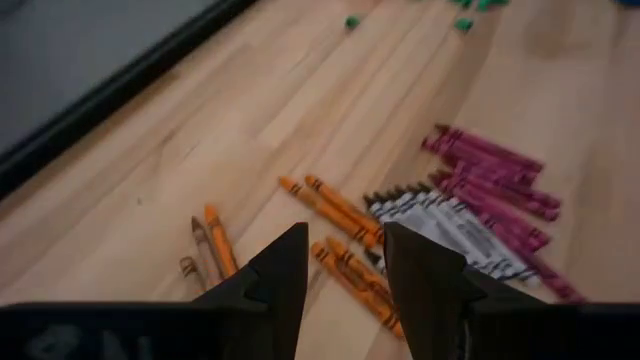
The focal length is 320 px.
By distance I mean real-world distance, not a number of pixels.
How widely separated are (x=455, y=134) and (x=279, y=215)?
0.17 metres

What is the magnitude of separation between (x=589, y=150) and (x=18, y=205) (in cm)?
47.3

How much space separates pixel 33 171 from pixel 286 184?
0.21 metres

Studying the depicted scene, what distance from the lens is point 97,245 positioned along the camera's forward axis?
23.2 centimetres

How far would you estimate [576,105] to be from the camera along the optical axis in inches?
12.20

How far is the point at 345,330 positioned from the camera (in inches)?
8.03

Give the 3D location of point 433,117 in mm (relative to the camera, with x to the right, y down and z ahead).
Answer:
(103, -61, 301)

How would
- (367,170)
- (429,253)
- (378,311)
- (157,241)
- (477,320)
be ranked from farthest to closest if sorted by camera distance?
(367,170), (157,241), (378,311), (429,253), (477,320)

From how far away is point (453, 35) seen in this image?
366 millimetres

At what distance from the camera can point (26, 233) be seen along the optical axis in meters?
0.24

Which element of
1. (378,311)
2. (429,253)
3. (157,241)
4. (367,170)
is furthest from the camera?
(367,170)

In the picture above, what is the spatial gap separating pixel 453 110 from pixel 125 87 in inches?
12.21

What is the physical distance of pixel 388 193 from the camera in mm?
254

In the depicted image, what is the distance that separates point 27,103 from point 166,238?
242 mm

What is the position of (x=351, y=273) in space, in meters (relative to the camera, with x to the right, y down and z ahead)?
(0.020, 0.061, 0.219)

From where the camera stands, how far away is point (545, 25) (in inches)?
14.85

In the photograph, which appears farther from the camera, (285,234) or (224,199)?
(224,199)

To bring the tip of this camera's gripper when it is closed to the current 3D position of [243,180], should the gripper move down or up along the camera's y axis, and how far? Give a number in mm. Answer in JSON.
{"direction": "up", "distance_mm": 21}

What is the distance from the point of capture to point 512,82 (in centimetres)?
32.6

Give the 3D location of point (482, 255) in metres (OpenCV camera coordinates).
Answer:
(0.111, 0.050, 0.224)

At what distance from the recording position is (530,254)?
22.4cm

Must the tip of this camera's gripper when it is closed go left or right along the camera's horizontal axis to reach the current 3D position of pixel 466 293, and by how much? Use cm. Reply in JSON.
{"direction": "right", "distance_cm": 1.8}

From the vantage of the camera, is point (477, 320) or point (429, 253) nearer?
point (477, 320)

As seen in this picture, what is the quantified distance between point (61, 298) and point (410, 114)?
30.5 centimetres

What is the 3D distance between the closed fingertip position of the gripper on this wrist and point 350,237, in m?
0.13

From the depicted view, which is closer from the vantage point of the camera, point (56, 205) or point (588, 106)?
point (56, 205)

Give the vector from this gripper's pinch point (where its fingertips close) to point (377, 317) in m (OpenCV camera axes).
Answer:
(0.025, 0.068, 0.098)
